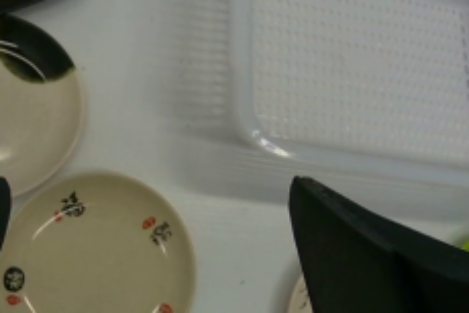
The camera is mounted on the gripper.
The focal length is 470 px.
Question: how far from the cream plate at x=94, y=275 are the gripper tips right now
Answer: 227 mm

